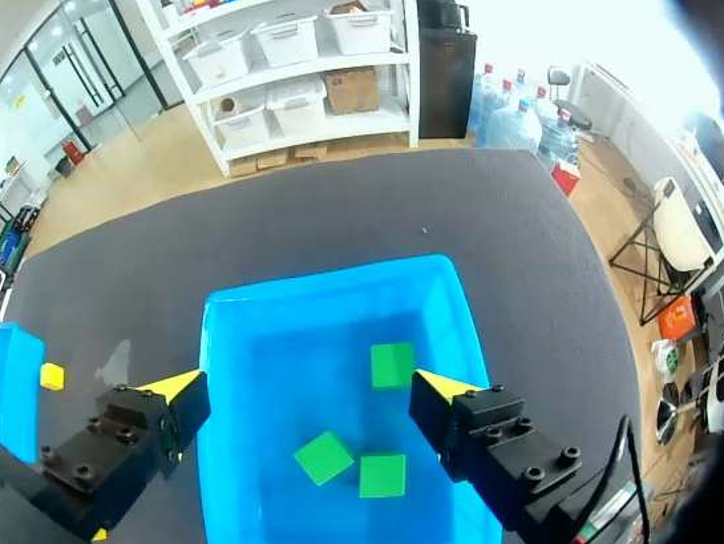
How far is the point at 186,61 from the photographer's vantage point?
885mm

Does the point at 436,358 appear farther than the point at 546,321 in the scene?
No

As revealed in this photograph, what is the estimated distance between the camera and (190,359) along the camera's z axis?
0.726 ft

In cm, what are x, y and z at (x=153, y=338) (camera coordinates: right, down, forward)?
(-21.9, 7.1, 23.2)

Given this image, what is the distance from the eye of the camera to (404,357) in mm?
182

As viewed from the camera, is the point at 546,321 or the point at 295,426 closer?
the point at 295,426

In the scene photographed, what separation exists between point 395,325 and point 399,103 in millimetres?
1604

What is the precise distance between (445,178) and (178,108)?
133.75 inches

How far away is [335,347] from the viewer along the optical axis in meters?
0.22

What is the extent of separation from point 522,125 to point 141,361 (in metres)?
1.45

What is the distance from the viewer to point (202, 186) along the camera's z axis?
4.872 feet

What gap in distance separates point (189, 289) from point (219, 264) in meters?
0.04

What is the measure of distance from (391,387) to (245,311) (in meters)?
0.11

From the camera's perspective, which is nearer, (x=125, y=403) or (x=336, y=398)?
(x=125, y=403)

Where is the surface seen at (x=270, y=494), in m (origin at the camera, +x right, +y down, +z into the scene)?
(-0.063, 0.172, 0.158)

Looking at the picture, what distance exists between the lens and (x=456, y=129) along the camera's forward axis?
4.697ft

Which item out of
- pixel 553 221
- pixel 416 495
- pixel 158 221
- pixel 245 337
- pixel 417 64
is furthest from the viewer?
pixel 417 64

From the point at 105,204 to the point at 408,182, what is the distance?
100.72 inches

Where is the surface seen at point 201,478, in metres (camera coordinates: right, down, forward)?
(-0.090, 0.124, 0.112)

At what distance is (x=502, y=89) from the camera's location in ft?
3.56

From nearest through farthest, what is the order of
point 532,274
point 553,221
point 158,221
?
point 532,274
point 553,221
point 158,221

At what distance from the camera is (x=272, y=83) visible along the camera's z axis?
1.27 meters

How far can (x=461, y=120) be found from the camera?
137.8cm
